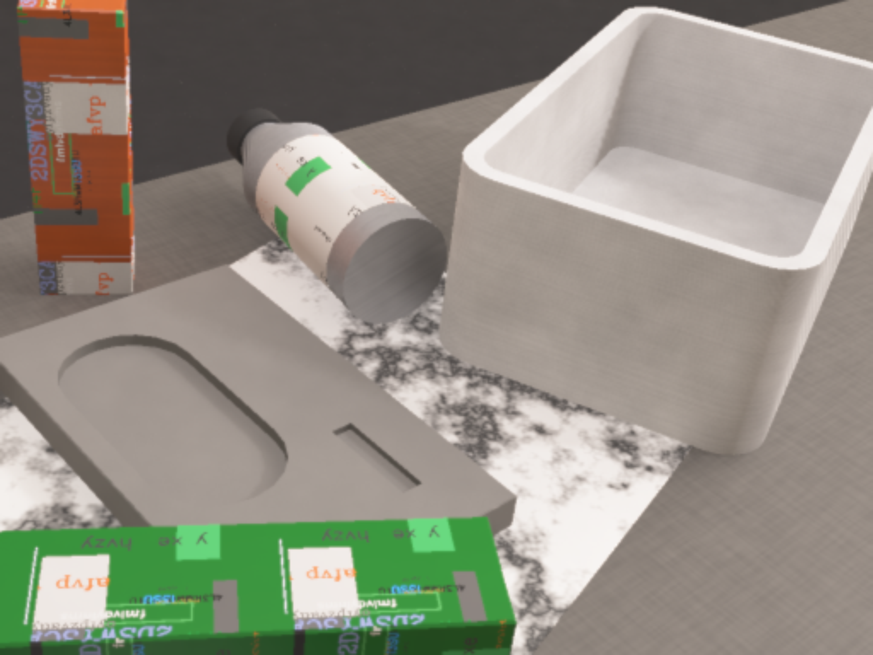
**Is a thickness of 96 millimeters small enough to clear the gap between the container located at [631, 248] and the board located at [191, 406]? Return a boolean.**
False

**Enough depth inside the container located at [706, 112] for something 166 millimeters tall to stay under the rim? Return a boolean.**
False

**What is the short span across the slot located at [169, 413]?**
53 millimeters

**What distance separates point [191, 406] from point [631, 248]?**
178 millimeters

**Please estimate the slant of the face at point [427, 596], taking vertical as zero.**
90 deg

